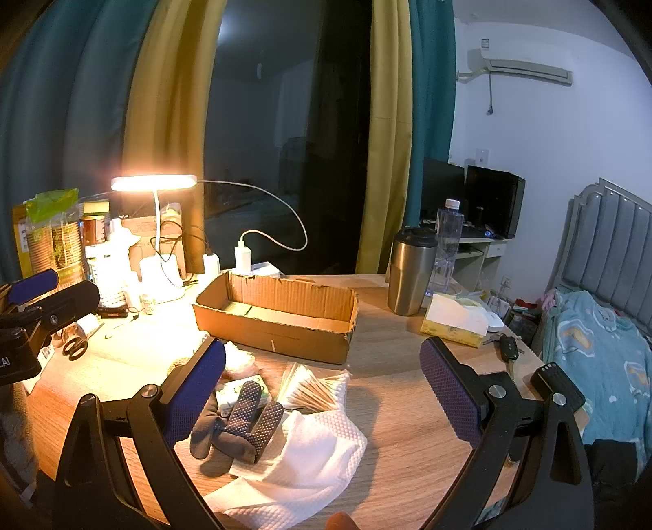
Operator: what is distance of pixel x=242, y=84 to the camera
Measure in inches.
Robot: Somewhere near 29.3 in.
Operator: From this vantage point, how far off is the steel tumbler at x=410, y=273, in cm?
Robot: It's about 44.6 cm away.
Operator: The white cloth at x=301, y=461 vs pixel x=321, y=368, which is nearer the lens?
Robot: the white cloth at x=301, y=461
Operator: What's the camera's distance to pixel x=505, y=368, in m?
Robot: 0.323 m.
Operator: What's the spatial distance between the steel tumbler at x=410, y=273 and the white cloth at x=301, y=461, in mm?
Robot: About 361 mm, straight-line.
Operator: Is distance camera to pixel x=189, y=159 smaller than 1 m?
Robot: Yes
